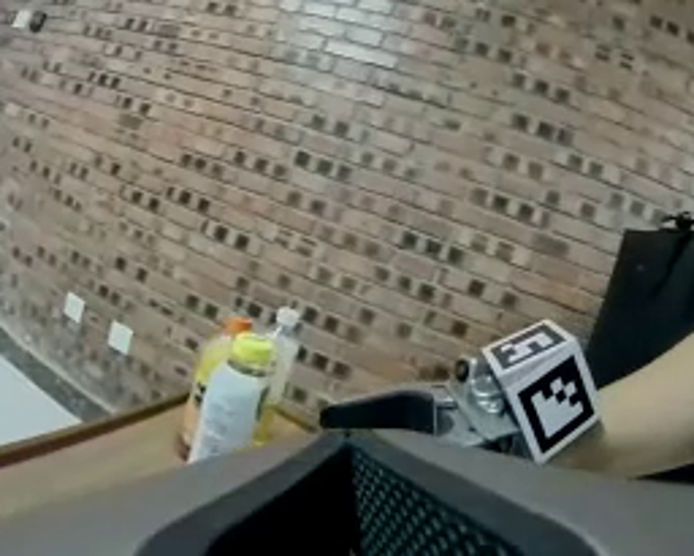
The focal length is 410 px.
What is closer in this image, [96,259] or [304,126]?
[304,126]

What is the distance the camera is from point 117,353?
52.97 inches

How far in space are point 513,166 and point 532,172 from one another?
5.7 cm

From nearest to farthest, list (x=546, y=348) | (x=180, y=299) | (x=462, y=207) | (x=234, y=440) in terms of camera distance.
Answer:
(x=546, y=348) < (x=234, y=440) < (x=462, y=207) < (x=180, y=299)

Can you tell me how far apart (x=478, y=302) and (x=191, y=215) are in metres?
0.934

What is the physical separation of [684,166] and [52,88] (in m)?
2.342

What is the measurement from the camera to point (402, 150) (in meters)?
1.146

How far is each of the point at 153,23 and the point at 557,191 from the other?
1539mm

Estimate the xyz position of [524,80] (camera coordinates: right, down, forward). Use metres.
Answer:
(0.535, -0.577, 1.071)

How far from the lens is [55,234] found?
138.2cm

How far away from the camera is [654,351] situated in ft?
2.137

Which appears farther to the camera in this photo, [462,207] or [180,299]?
[180,299]

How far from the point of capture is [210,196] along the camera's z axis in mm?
1257

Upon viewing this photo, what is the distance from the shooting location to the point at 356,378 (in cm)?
120.2

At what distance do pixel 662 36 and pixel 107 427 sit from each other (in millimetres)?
1707

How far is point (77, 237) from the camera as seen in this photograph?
136.2 centimetres

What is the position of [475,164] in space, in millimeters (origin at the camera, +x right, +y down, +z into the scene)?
(372, -322, 1111)

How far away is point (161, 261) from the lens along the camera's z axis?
4.257ft

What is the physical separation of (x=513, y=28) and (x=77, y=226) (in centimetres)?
167.6

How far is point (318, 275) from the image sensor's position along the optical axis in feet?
3.961

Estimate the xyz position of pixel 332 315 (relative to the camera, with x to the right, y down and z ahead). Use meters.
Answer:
(-0.044, 0.113, 1.206)

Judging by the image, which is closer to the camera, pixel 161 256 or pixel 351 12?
pixel 351 12

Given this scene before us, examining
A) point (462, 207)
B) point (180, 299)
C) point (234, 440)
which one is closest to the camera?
point (234, 440)
